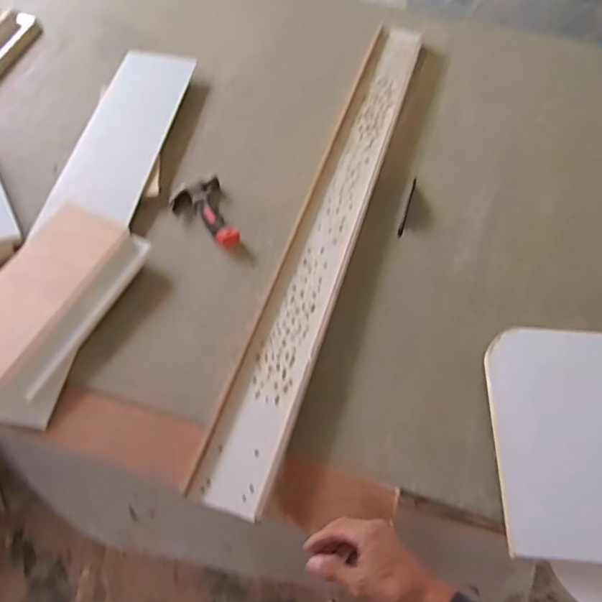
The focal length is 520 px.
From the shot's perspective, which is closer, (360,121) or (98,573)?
(360,121)

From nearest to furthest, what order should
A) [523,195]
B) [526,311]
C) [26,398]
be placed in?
[26,398] < [526,311] < [523,195]

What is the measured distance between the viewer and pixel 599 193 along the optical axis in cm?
102.4

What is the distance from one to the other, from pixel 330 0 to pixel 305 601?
1.58 metres

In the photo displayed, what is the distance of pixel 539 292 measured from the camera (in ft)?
2.95

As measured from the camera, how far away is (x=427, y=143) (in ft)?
3.52

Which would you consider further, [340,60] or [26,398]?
[340,60]

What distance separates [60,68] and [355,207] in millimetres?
753

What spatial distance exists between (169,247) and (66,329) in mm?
220

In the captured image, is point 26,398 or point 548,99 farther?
point 548,99

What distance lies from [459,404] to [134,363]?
0.49m

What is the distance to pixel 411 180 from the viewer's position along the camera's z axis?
3.300 feet

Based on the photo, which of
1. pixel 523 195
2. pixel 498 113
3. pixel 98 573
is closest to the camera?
pixel 523 195

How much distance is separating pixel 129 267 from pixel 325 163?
0.42 meters

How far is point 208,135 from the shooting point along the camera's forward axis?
3.406 ft

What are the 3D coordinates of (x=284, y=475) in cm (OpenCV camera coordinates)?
(-2.3, 23.6, 70.4)

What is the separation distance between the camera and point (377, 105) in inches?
43.58

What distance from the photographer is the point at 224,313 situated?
32.79 inches

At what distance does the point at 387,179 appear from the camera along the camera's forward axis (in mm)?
1002

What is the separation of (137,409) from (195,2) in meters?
1.19

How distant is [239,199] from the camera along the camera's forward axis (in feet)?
3.17

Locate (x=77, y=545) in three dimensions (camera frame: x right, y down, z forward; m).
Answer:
(-0.583, 0.639, 1.358)

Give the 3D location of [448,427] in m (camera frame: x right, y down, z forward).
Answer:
(0.215, 0.185, 0.758)
